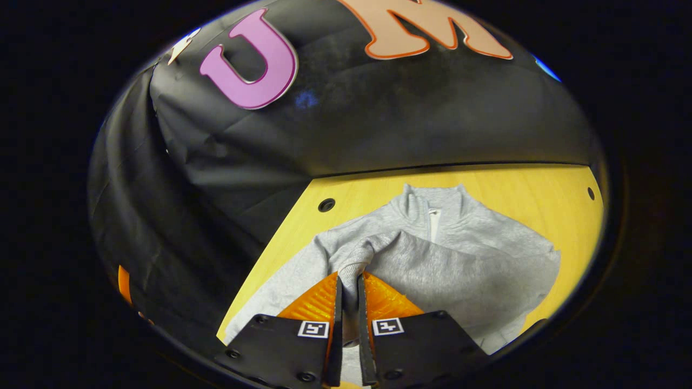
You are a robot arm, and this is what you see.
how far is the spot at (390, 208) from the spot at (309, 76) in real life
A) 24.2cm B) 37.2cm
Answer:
B) 37.2cm
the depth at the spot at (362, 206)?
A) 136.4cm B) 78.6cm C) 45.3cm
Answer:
C) 45.3cm
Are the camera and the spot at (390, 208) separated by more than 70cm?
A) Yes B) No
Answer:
B) No
